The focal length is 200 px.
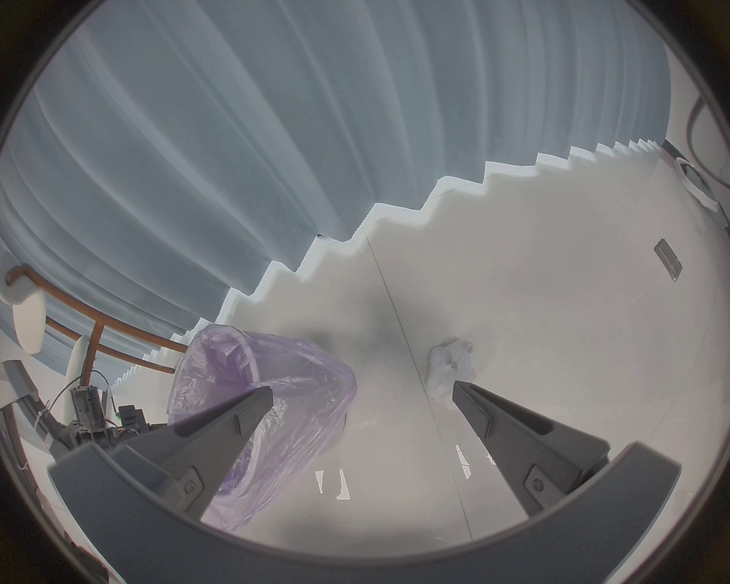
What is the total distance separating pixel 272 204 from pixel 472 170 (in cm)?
52.9

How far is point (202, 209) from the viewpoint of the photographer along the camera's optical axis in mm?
389

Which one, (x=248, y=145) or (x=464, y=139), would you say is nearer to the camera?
(x=248, y=145)

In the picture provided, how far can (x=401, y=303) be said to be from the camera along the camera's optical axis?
1.375 ft

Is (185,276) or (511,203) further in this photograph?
(185,276)

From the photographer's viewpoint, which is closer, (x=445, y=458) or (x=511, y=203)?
(x=445, y=458)

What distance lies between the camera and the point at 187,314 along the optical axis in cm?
60.9

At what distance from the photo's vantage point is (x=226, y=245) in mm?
471

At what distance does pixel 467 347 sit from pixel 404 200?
39.6cm

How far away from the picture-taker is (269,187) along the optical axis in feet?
1.28

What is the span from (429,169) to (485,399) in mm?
538

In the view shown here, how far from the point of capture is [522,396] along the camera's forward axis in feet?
0.81

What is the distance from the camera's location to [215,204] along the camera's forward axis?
41.0 cm

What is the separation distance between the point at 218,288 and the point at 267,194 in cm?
41.9

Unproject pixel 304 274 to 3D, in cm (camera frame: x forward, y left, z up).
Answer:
(56.2, 17.4, 5.0)

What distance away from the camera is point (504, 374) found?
277 millimetres

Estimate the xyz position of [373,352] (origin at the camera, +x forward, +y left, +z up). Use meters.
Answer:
(0.389, -0.019, -0.123)

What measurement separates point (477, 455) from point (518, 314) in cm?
25.9

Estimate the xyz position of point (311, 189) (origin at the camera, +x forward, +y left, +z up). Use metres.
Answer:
(0.393, 0.116, 0.221)

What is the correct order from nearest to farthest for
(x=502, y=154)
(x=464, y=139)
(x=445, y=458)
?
(x=445, y=458) < (x=464, y=139) < (x=502, y=154)

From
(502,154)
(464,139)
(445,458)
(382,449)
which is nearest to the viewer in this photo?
(445,458)

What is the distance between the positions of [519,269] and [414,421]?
0.36 metres

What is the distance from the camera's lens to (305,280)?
54.9 centimetres
